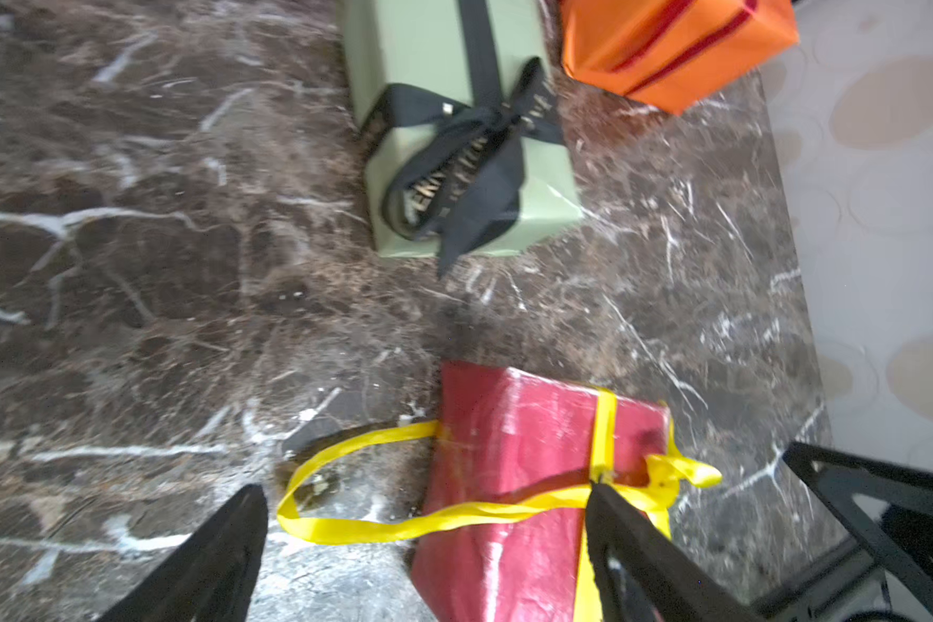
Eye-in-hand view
Tool tip up/down in camera frame to the olive green box @ (398, 23) = Up
nearest to gripper (the yellow ribbon @ (670, 468) | the dark red paper-wrapped box @ (518, 420)) = The dark red paper-wrapped box
the olive green box @ (398, 23) side-to-side offset = Left by 1.4 centimetres
the olive green box @ (398, 23) distance along gripper axis = 18.9 centimetres
